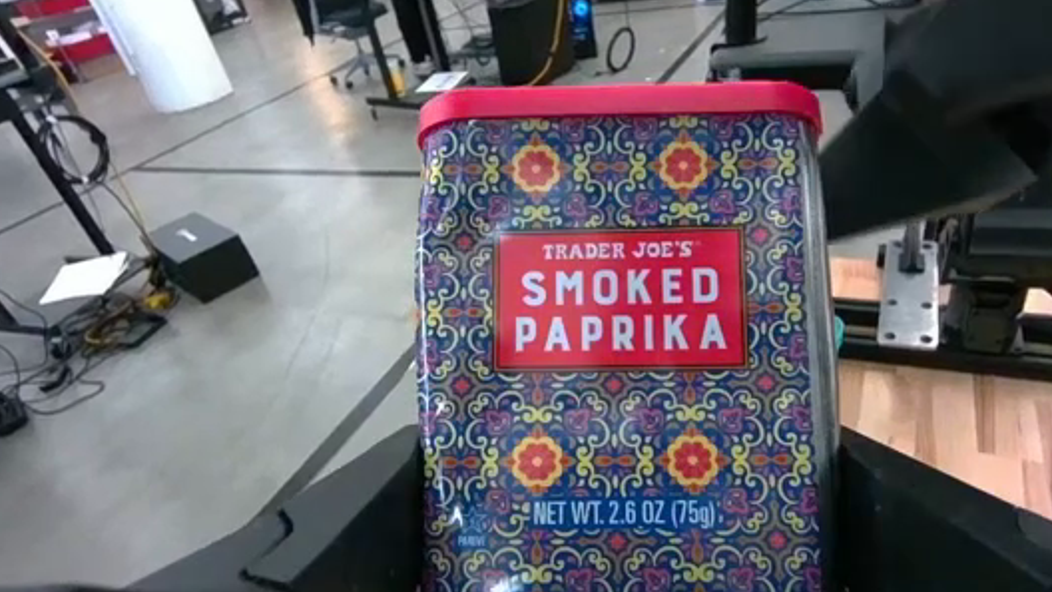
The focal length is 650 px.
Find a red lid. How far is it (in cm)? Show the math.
Position in the image: (738, 96)
Opposite edges: (420, 117), (817, 107)
Apparent size = √((817 - 420)² + (117 - 107)²) = 397 px
Actual size ≈ 5.9 cm
Depth = focal length · actual size / apparent size = 650 · 5.9 / 397 = 9.7 cm
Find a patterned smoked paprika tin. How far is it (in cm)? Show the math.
Position in the image: (628, 413)
Opposite edges: (418, 355), (833, 351)
Apparent size = √((833 - 418)² + (355 - 351)²) = 415 px
Actual size ≈ 5.9 cm
Depth = focal length · actual size / apparent size = 650 · 5.9 / 415 = 9.2 cm
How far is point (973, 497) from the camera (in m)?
0.078
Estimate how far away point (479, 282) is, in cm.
9.3
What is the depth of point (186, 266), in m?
2.745
